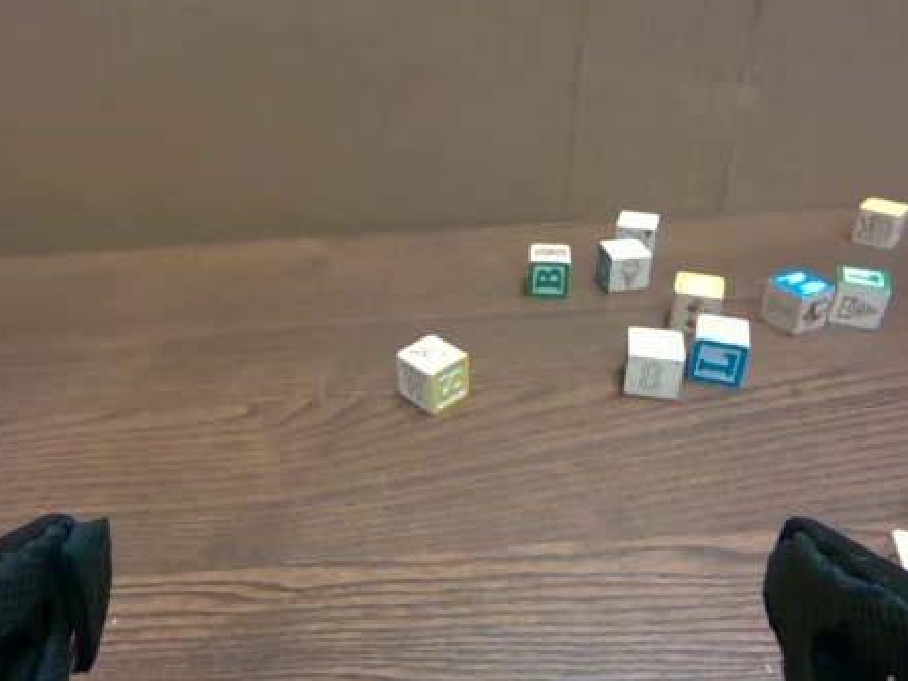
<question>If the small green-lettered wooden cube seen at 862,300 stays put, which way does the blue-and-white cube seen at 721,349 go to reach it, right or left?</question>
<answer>Right.</answer>
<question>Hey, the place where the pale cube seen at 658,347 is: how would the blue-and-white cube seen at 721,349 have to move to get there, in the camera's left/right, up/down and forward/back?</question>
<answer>Left by 3.7cm, up by 0.1cm, back by 0.1cm.</answer>
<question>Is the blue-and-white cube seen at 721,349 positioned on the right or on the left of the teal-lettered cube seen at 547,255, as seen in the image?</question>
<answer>Right.</answer>
